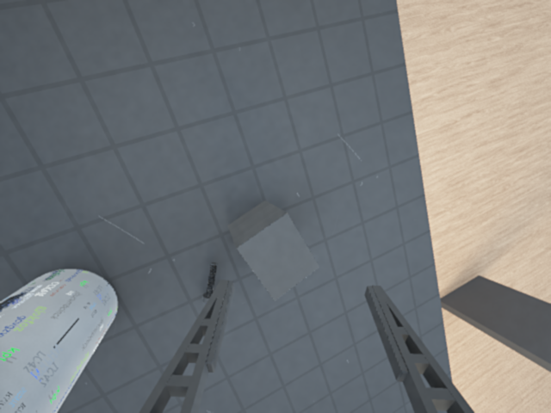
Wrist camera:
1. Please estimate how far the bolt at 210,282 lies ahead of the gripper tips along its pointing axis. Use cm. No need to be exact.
Around 7 centimeters
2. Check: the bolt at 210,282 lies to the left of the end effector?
Yes
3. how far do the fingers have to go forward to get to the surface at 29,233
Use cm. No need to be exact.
Around 5 centimeters
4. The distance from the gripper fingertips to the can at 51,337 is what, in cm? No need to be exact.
Around 14 centimeters
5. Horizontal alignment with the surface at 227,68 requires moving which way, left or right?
Left
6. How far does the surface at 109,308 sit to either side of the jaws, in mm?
Left by 143 millimeters
